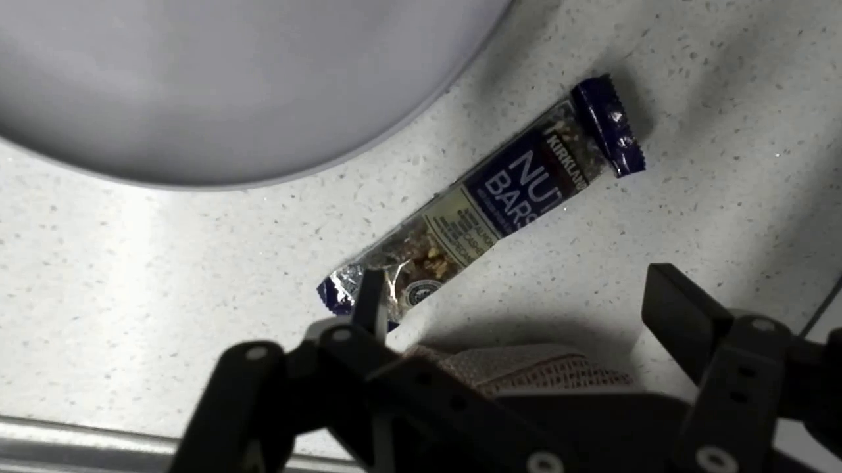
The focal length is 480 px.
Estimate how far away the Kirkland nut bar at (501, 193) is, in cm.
21.9
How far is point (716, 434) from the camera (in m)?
0.073
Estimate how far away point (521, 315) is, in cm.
25.9
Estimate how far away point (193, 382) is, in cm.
25.8
